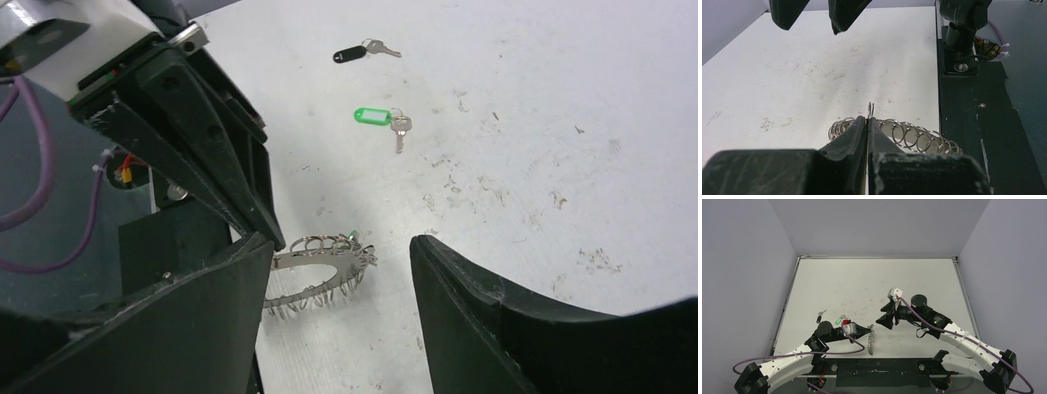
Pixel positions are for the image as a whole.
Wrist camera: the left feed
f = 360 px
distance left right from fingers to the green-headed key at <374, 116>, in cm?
4.0 centimetres right, roughly.
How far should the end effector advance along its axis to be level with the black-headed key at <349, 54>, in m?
The black-headed key at <349, 54>: 0.398 metres.
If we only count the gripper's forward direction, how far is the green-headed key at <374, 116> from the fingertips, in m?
Around 0.289 metres to go.
